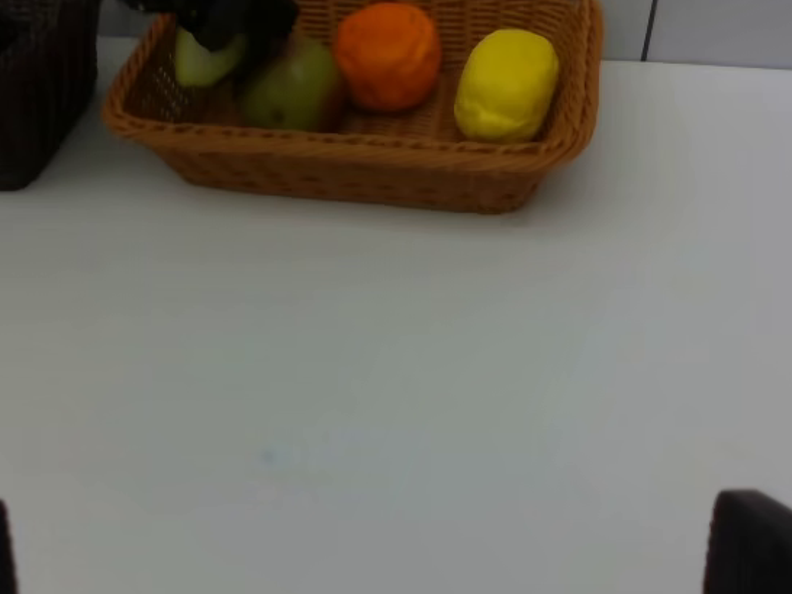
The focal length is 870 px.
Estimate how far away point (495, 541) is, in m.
0.40
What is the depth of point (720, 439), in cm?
42.6
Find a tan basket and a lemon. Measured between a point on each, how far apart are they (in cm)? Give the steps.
Tan basket: at (411, 160), depth ≈ 48.7 cm
Lemon: at (506, 87), depth ≈ 52.6 cm
Difference across the image ≈ 7.8 cm
Depth difference = 52.6 - 48.7 = 3.9 cm
Distance = sqrt(difference across the image^2 + depth difference^2) = sqrt(7.8^2 + 3.9^2) = 8.7 cm
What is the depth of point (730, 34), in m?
0.62
